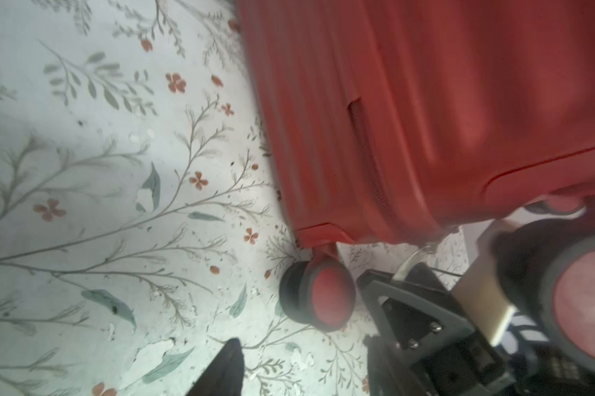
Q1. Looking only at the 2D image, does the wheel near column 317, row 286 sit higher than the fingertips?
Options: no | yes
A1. yes

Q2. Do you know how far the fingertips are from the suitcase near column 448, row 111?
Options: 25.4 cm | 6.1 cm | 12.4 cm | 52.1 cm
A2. 12.4 cm

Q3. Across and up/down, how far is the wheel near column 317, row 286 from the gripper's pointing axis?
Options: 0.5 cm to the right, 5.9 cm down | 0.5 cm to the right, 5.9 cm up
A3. 0.5 cm to the right, 5.9 cm down

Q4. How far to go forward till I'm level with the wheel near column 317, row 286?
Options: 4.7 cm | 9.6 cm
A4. 9.6 cm

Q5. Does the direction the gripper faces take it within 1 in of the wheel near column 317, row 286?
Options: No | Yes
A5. No

